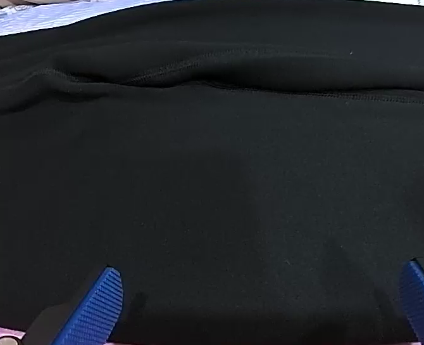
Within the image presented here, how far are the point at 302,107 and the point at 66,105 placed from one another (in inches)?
6.66

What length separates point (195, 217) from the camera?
0.190 meters

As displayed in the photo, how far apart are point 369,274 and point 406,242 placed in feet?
0.084

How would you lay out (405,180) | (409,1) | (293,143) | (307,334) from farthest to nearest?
1. (409,1)
2. (293,143)
3. (405,180)
4. (307,334)

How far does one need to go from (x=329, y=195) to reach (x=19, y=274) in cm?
16.3

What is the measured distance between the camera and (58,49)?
1.151 feet

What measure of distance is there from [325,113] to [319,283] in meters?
0.115

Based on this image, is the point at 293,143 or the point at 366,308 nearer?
the point at 366,308

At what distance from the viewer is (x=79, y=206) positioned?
20.4 centimetres

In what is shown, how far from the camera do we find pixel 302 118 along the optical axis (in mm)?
231

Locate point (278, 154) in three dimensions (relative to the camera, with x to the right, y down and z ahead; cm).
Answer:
(3.7, -1.0, 21.3)

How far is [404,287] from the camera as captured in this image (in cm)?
10.8

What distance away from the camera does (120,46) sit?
0.283 m

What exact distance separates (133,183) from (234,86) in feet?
0.327

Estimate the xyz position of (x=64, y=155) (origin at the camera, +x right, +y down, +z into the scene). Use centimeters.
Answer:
(-9.4, -1.0, 23.7)

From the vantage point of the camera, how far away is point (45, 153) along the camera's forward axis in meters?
0.242

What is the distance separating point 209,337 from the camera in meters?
0.146

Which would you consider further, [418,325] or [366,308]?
[366,308]

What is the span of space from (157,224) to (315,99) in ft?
0.423

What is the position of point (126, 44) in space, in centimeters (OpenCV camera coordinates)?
(-6.8, -9.8, 28.5)

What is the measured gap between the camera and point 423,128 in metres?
0.211

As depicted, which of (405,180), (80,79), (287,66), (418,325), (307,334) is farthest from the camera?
(80,79)

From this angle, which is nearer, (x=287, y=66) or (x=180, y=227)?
(x=180, y=227)
